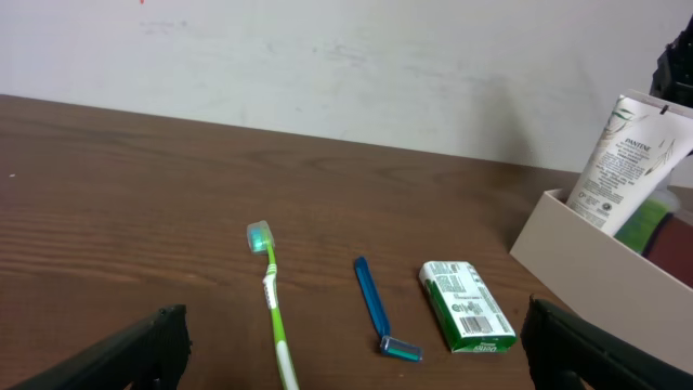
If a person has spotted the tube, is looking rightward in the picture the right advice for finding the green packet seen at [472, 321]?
no
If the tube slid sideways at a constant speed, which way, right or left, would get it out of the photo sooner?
right
